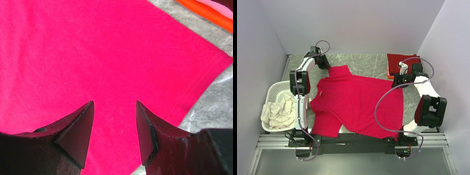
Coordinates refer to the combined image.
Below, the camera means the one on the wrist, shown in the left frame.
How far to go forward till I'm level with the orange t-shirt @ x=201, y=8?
10.4 centimeters
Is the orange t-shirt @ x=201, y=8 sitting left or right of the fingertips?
right
